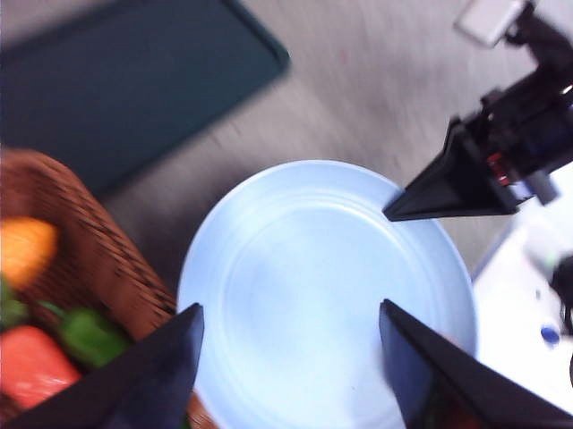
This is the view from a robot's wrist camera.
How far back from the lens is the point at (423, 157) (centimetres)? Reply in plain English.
The point at (423, 157) has a depth from the camera of 44.9 centimetres.
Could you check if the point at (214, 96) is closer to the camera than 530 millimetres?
Yep.
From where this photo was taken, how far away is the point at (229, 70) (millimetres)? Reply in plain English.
Along the camera's viewing axis, the point at (229, 70) is 419 millimetres out.
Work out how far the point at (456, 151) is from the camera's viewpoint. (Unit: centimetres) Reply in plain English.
Looking through the camera, the point at (456, 151) is about 25.7 centimetres away.
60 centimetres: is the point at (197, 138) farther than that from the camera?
Nope.
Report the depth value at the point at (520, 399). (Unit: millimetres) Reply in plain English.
The point at (520, 399) appears at a camera distance of 74 millimetres.
